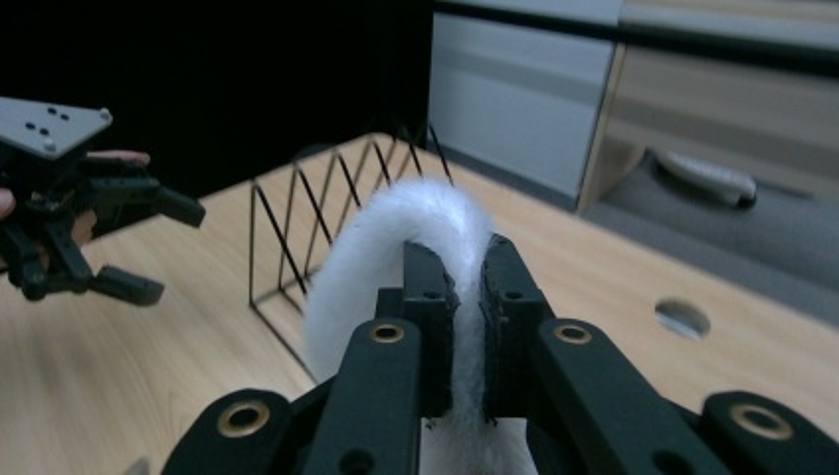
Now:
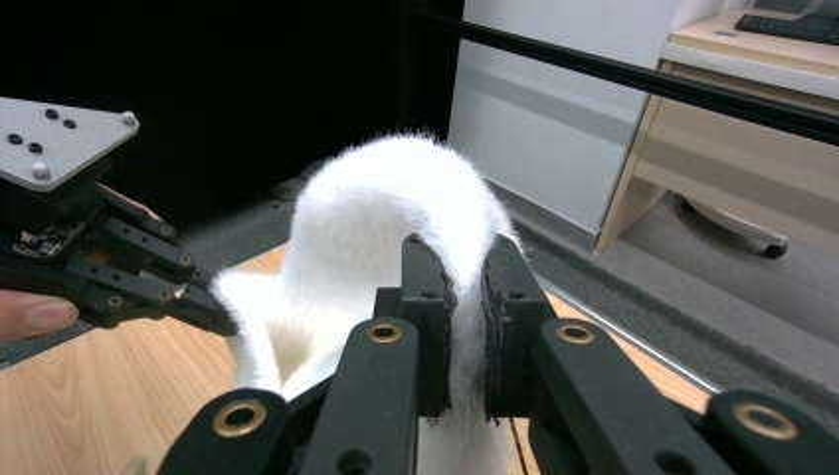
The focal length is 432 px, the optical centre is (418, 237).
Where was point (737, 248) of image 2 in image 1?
[710, 203]
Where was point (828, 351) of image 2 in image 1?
[796, 285]
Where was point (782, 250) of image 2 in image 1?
[752, 203]
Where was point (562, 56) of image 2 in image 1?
[527, 18]
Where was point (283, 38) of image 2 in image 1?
[268, 24]
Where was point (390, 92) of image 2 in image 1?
[372, 72]
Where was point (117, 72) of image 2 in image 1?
[112, 57]
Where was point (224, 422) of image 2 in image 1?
on the gripper
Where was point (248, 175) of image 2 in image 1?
[240, 159]
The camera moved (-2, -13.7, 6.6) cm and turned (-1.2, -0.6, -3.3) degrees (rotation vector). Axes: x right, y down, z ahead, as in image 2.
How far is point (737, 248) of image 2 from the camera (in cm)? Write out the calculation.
Match in image 1: (710, 203)
Lens distortion: small
Corrected for the turn = (710, 203) rotated by (1.2, 0.6, 3.3) degrees = (719, 211)
Parallax in y = 211 - 248 = -37 px
Pixels from centre = 211 - 237 = -26 px
Depth = (focal length × move down - pixels from centre × move ahead) / parallax = (432 × (-13.7) - (-26) × 6.6) / (-37) = (-5918.4 - (-171.6)) / (-37) = -5746.8 / (-37) = 155.3 cm
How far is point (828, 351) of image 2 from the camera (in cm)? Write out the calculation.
Match in image 1: (796, 285)
Lens distortion: small
Corrected for the turn = (796, 285) rotated by (1.2, 0.6, 3.3) degrees = (800, 298)
Parallax in y = 298 - 351 = -53 px
Pixels from centre = 298 - 237 = 61 px
Depth = (focal length × move down - pixels from centre × move ahead) / parallax = (432 × (-13.7) - 61 × 6.6) / (-53) = (-5918.4 - 402.6) / (-53) = -6321 / (-53) = 119.3 cm
